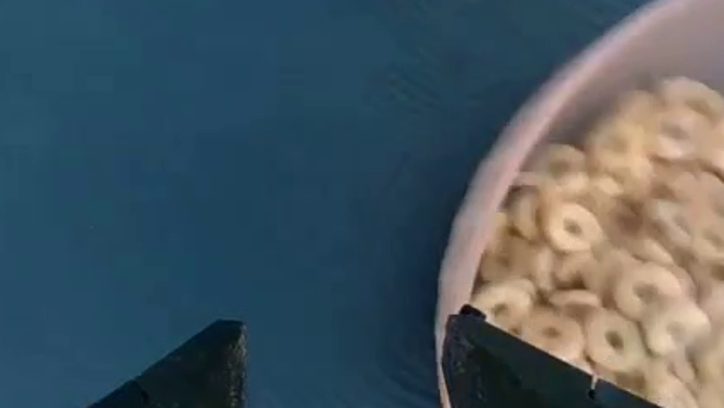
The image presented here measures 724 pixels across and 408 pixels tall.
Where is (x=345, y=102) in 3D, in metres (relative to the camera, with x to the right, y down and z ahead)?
(-0.005, -0.031, 0.170)

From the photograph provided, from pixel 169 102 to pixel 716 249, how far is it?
0.153m

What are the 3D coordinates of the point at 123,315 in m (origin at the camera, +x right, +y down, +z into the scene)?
(-0.073, 0.034, 0.159)

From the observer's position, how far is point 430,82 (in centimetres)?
17.5

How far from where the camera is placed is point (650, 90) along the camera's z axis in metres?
0.156

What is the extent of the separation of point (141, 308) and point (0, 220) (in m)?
0.049

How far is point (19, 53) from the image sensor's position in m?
0.149

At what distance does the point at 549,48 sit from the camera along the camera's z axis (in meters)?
0.182

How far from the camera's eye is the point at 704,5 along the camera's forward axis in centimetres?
13.9

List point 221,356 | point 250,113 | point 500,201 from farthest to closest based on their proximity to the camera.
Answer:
point 250,113 → point 500,201 → point 221,356

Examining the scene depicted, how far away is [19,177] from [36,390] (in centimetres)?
6.5

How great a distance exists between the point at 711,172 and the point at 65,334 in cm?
18.8

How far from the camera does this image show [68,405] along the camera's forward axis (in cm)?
15.7

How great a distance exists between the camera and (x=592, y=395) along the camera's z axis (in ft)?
0.238

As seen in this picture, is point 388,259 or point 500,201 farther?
point 388,259

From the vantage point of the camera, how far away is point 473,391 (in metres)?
0.093

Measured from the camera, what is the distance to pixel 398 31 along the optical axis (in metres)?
0.172

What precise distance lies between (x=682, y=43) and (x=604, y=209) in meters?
0.045

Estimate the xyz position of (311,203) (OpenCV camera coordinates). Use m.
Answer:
(-0.016, 0.000, 0.169)

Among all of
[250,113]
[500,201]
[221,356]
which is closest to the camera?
[221,356]

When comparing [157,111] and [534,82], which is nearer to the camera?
[157,111]

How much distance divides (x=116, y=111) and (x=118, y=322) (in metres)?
0.063

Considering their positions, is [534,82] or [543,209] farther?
[534,82]
